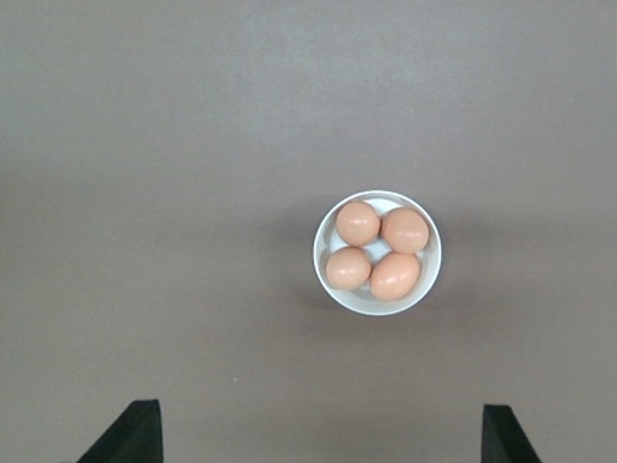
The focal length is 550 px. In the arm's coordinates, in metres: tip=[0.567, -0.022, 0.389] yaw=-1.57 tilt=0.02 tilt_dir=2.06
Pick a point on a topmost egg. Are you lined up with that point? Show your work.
Topmost egg: at (357, 223)
Going straight down, the gripper lands at: (354, 235)
Gap right in the picture ≈ 0.002 m
Gap up in the picture ≈ 0.012 m
Picture right, in the arm's axes = (cos(yaw), sin(yaw)) = (cos(-1.57), sin(-1.57)) = (0.001, -1.000)
Picture up, in the arm's axes = (-sin(yaw), cos(yaw)) = (1.000, 0.001)
Move = gap right × picture right + gap up × picture up = 0.002 × (0.001, -1.000) + 0.012 × (1.000, 0.001) = (0.012, -0.002) m
Target = tip + move = (0.567, -0.022) + (0.012, -0.002) = (0.579, -0.024) m
Distance to move = √(0.012² + (-0.002)²) = 0.012 m
Lined up (within 0.02 m)? 0.012 < 0.02, so yes
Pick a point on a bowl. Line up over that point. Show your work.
Bowl: at (357, 300)
Going straight down, the gripper lands at: (354, 235)
Gap right in the picture ≈ 0.001 m
Gap up in the picture ≈ -0.066 m
Picture right, in the arm's axes = (cos(yaw), sin(yaw)) = (cos(-1.57), sin(-1.57)) = (0.001, -1.000)
Picture up, in the arm's axes = (-sin(yaw), cos(yaw)) = (1.000, 0.001)
Move = gap right × picture right + gap up × picture up = 0.001 × (0.001, -1.000) + (-0.066) × (1.000, 0.001) = (-0.066, -0.001) m
Target = tip + move = (0.567, -0.022) + (-0.066, -0.001) = (0.501, -0.023) m
Distance to move = √((-0.066)² + (-0.001)²) = 0.066 m
Lined up before the move (within 0.02 m)? 0.066 ≥ 0.02, so no
